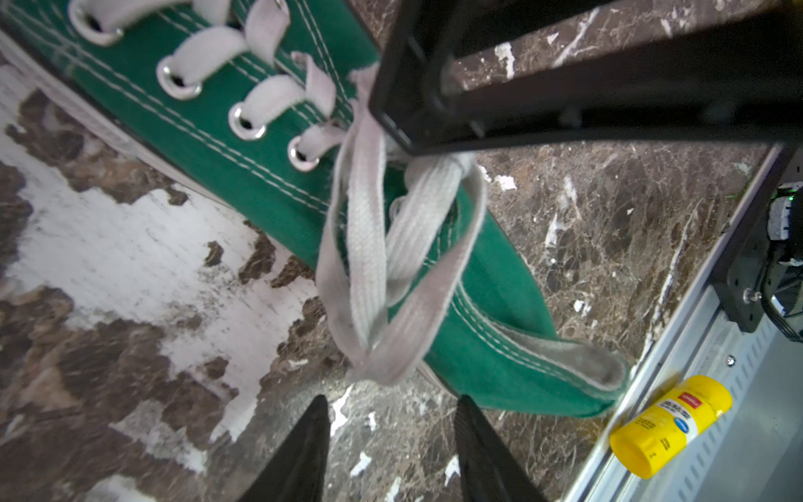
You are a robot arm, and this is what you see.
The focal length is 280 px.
**Question:** If the gripper's fingertips are the origin and the axes are the camera's (x right, y up, z forward), what are the small bottle's coordinates in m?
**Answer:** (0.175, -0.064, 0.090)

**Question:** Tell me the x, y, z offset in m from the gripper's fingertips to the shoe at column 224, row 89, along camera axes x right, y up, z forward.
**Answer:** (-0.044, 0.092, -0.018)

